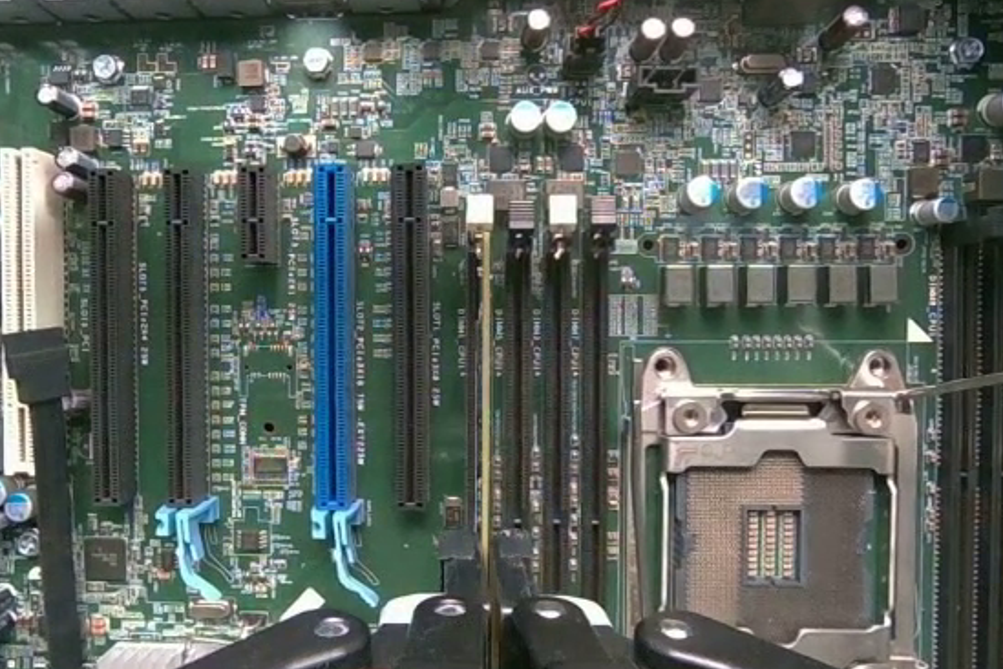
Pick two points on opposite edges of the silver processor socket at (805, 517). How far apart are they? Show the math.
Actual size ~ 7.4 cm
Edges: (634, 516), (915, 519)
Size in the image = sqrt((915 - 634)**2 + (519 - 516)**2) = 281 px
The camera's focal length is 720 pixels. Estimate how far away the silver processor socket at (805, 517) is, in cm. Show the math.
Distance = focal length * actual size / size in the image = 720 * 7.4 / 281 = 19.0 cm
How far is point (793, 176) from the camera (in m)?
0.19
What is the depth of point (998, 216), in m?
0.17
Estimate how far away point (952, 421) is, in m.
0.19
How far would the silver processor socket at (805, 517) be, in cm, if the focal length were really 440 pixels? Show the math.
Distance = focal length * actual size / size in the image = 440 * 7.4 / 281 = 11.6 cm
